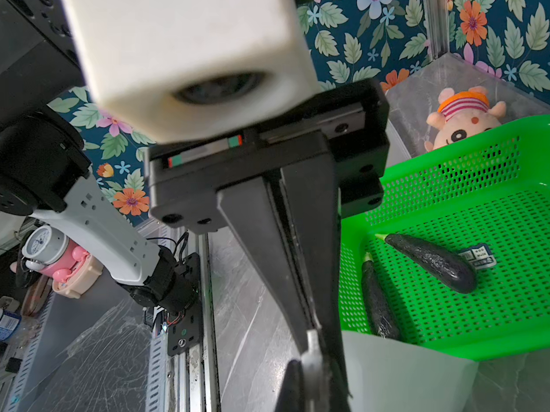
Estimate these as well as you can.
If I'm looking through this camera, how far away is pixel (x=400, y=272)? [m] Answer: It's about 0.45 m away.
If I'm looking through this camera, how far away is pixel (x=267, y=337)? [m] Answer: It's about 0.50 m away.
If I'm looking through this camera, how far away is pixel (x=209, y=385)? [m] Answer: It's about 0.50 m away.
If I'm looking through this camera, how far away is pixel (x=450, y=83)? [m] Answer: It's about 0.63 m away.
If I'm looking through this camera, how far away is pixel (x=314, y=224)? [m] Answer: It's about 0.11 m away.
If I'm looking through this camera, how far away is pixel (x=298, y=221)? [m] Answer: It's about 0.11 m away.
